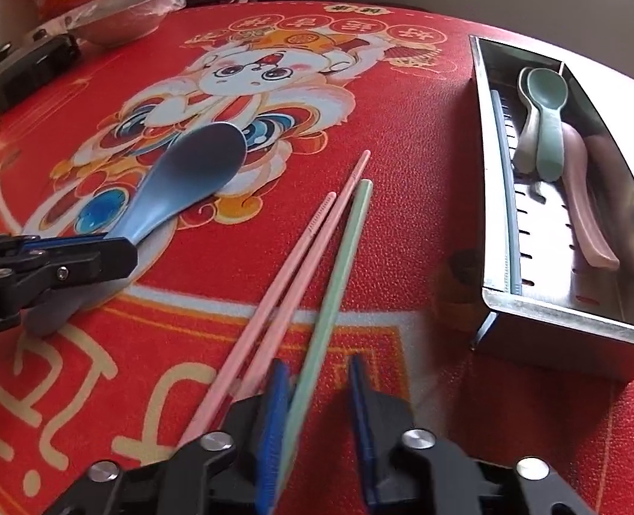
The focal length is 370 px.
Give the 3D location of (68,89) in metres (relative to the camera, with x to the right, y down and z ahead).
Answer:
(-0.324, -0.229, 0.371)

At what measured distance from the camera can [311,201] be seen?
0.611 feet

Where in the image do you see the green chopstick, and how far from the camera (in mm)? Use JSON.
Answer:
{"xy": [334, 281], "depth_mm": 152}

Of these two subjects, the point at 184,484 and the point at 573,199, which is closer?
the point at 184,484

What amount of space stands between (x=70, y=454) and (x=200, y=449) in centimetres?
9.0

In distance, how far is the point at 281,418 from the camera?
91mm

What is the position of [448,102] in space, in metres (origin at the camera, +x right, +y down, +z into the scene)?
(0.099, -0.119, 0.253)

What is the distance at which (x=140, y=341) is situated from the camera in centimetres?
14.0

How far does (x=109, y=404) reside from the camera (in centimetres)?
12.2

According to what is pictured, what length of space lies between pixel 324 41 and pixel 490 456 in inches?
15.64

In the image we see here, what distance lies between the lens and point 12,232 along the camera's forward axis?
0.195 m

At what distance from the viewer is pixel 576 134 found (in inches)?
7.57

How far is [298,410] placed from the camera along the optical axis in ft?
0.393

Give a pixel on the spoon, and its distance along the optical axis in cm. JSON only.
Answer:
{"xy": [191, 173], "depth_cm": 18.2}

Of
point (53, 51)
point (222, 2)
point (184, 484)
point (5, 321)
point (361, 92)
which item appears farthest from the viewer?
point (222, 2)

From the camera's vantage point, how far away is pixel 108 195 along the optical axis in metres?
0.206

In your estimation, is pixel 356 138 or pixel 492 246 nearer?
pixel 492 246

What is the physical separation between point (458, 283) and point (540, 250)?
52 mm

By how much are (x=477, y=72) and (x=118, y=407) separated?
0.265m
